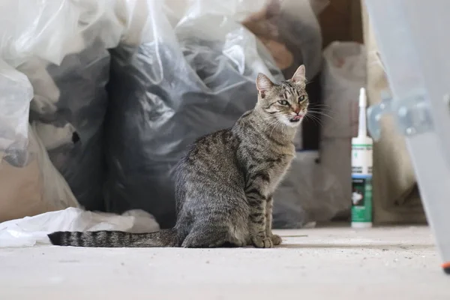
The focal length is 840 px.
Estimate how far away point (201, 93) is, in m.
1.997
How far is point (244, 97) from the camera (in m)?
2.035
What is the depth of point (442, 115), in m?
1.171
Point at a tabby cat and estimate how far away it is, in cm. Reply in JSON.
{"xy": [226, 178], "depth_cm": 173.2}
